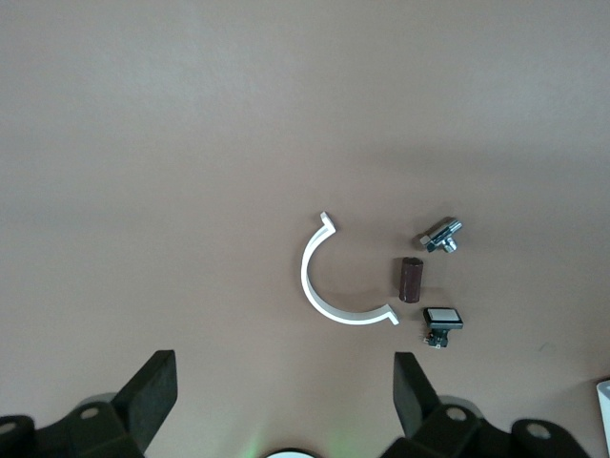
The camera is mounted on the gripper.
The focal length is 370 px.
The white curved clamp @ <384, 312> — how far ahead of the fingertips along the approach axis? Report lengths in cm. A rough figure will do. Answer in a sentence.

The along-axis distance from the fingertips to the white curved clamp @ <384, 312> works out to 38 cm.

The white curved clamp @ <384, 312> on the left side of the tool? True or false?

false

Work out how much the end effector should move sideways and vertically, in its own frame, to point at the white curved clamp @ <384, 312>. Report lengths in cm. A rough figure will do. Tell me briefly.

The gripper should go 12 cm right and 9 cm down.

